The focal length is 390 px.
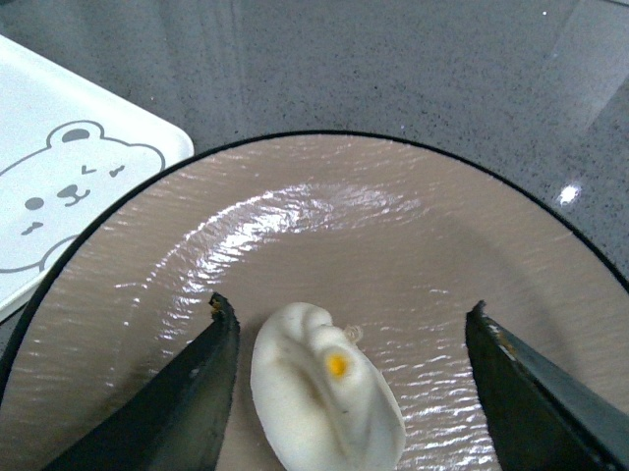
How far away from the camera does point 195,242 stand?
17.0cm

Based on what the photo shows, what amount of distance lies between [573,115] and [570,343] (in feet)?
0.815

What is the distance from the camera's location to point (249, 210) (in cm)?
18.4

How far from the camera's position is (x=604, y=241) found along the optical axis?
22.7 centimetres

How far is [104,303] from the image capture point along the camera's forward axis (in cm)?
14.1

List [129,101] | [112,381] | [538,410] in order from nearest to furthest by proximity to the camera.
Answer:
[538,410] → [112,381] → [129,101]

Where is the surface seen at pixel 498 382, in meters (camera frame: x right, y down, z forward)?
(0.040, 0.030, 0.083)

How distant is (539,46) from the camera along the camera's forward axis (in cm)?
39.7

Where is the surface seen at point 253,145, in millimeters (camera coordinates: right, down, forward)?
(-30, -46, 191)

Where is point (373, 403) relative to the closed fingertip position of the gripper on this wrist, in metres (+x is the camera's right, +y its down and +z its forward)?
(0.009, 0.027, 0.013)

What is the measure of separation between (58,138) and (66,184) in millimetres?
52

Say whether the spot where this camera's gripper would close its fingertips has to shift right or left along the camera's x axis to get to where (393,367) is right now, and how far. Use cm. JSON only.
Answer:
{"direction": "right", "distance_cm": 2.2}

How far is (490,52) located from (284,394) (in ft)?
1.290

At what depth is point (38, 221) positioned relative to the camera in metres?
0.219

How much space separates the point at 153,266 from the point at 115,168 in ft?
0.417

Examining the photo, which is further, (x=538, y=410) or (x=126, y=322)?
(x=126, y=322)

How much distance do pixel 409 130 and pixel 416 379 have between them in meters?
0.196

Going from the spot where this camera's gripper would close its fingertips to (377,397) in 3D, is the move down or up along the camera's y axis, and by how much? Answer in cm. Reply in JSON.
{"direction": "down", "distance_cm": 2.5}

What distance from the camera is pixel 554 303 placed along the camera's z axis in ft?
0.508

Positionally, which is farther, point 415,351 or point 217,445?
point 415,351

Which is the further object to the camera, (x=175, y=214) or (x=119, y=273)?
(x=175, y=214)

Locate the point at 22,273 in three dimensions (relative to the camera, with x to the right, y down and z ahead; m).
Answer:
(-0.147, 0.016, 0.195)

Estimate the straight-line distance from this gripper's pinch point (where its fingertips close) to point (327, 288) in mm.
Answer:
70

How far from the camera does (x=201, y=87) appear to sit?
0.317 m

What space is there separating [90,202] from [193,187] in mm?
95

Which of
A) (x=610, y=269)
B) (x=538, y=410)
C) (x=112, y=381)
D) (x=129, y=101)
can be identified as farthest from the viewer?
(x=129, y=101)

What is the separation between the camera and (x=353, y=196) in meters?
0.195
